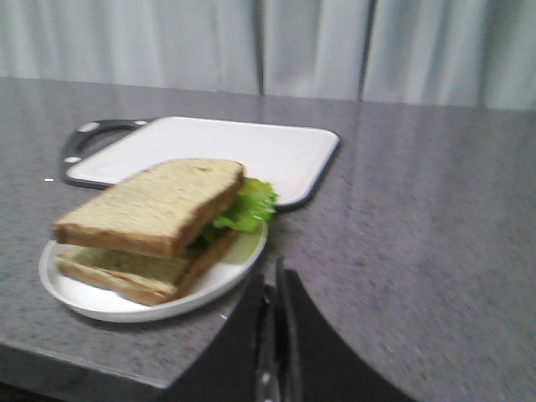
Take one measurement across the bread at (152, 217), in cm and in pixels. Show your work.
Real size: about 13.3 cm
Endpoints: (92, 246), (243, 175)
Size in pixels = sqrt((243 - 92)^2 + (246 - 175)^2) = 167 px
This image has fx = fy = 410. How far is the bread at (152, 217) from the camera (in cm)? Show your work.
Depth = focal length * real size / size in pixels = 410 * 13.3 / 167 = 32.7 cm
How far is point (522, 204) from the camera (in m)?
0.423
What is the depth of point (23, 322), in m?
0.303
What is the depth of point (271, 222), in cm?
40.8
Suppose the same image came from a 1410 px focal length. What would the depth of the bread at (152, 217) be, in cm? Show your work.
Depth = focal length * real size / size in pixels = 1410 * 13.3 / 167 = 112.3 cm
